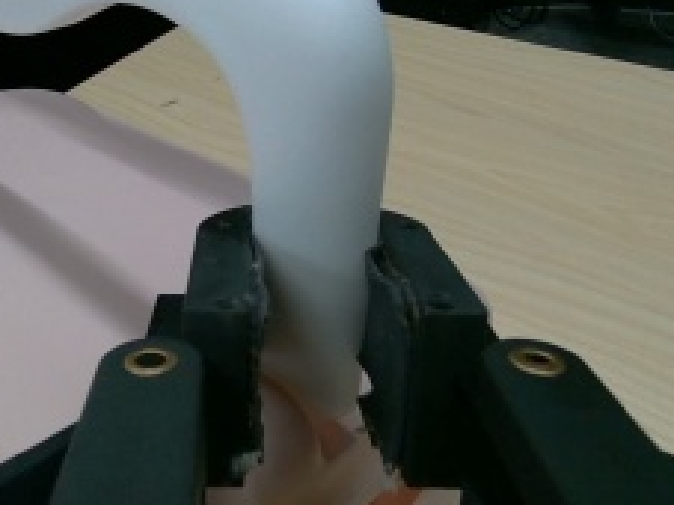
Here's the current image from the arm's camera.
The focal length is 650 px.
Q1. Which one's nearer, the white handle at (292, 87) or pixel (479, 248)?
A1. white handle at (292, 87)

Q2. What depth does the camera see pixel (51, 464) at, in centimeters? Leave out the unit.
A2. 6.3

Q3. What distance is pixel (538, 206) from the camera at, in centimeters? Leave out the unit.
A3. 40.9

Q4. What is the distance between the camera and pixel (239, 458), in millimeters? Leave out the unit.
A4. 75

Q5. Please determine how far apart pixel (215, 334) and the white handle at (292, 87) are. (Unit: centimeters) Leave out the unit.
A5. 3.1

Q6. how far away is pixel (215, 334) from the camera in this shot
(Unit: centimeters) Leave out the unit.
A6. 7.3

